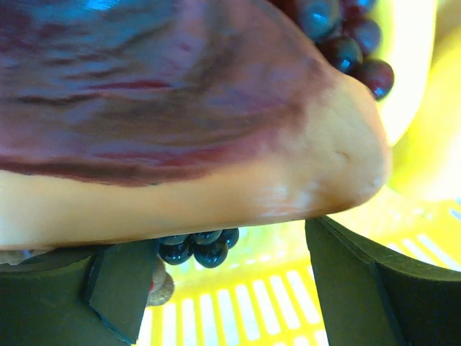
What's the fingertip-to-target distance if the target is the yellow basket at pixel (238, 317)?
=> 9.8 cm
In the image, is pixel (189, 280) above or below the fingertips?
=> below
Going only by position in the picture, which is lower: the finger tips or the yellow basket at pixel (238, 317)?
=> the yellow basket at pixel (238, 317)
